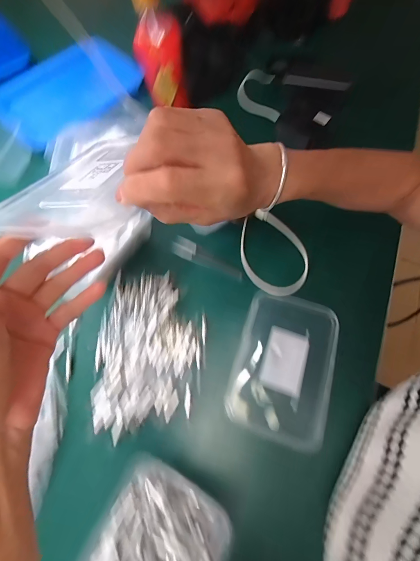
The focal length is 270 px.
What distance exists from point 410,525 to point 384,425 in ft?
0.270

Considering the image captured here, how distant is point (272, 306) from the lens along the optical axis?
39.6cm

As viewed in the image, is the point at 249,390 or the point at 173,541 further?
the point at 249,390

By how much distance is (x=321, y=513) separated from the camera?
1.126 feet

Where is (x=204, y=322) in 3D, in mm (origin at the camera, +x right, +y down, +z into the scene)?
(-6, 56, 392)

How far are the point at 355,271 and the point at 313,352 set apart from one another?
0.504 ft

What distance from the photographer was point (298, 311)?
389mm

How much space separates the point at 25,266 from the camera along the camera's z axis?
204 millimetres

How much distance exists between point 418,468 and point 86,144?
1.892 feet

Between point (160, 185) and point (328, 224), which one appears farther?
point (328, 224)

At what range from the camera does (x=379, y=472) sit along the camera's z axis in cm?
25.8

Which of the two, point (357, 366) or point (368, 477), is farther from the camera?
point (357, 366)

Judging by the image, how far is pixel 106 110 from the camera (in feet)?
1.554

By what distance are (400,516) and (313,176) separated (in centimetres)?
28.0

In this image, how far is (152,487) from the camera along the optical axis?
29.8 centimetres

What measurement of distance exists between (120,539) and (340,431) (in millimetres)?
288

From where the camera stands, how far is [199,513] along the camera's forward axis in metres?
0.290

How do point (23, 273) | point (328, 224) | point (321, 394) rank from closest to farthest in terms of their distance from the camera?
point (23, 273), point (321, 394), point (328, 224)

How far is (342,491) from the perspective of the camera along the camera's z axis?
27.9cm

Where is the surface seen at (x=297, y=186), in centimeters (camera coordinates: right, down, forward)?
(8.1, -8.7, 23.8)

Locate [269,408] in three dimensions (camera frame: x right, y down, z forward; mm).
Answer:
(77, 155, 355)

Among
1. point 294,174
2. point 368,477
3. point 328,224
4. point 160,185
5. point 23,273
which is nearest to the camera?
point 160,185

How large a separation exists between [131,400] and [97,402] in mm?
46
